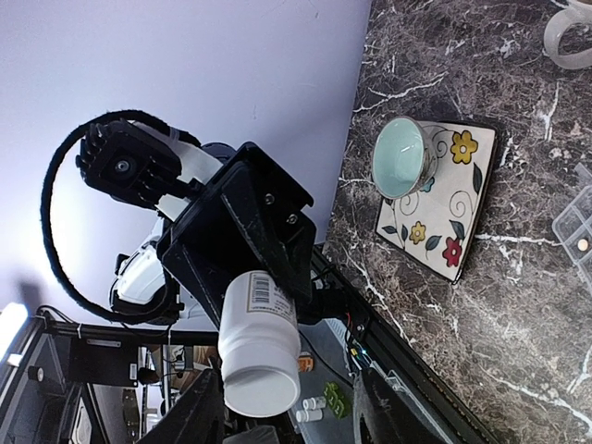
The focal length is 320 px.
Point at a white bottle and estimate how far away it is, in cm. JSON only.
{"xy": [260, 339], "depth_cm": 10.8}
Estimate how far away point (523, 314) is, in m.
0.279
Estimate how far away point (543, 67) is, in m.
0.254
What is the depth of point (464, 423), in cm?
31.8
